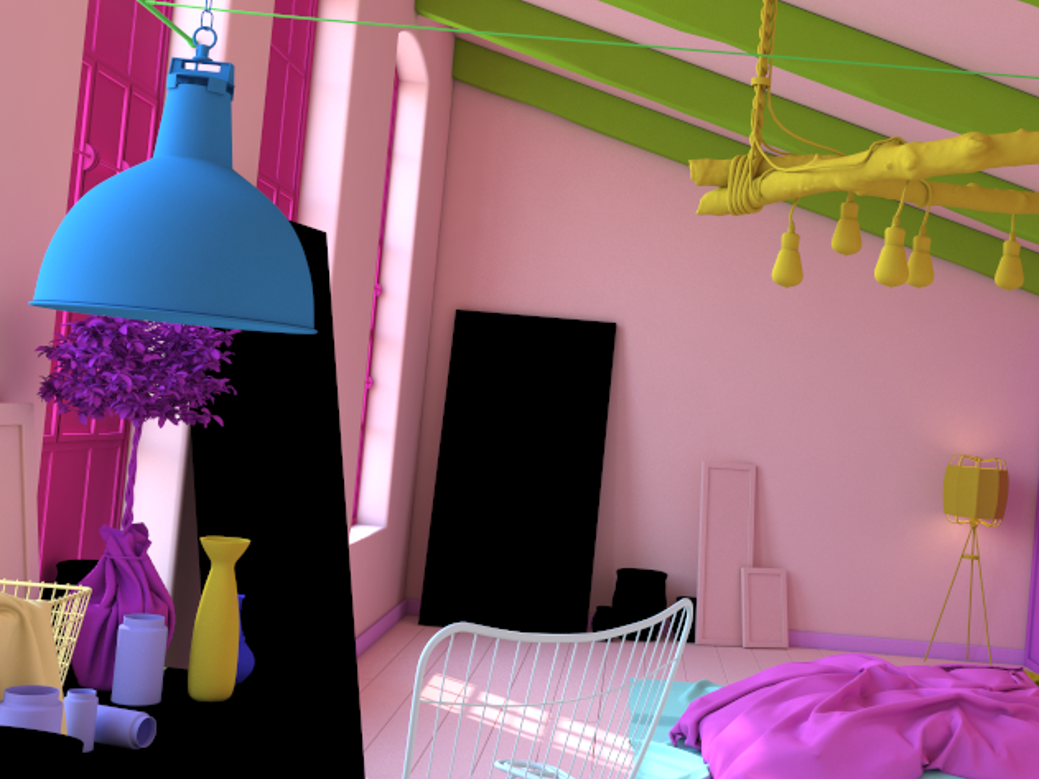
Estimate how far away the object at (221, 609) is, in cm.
352.4
